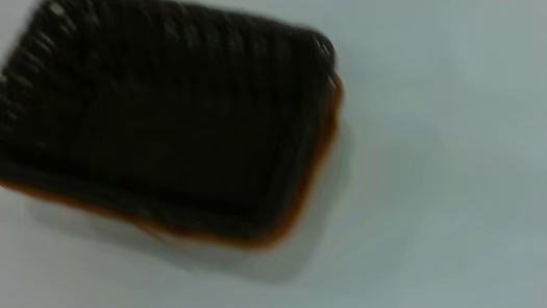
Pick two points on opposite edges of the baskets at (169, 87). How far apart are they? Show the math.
Actual size ≈ 20.0 cm
Opposite edges: (144, 219), (186, 2)
Size in the image = √((186 − 144)² + (219 − 2)²) = 221 px
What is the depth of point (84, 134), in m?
0.66
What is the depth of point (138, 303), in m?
0.59
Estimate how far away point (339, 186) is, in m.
0.62
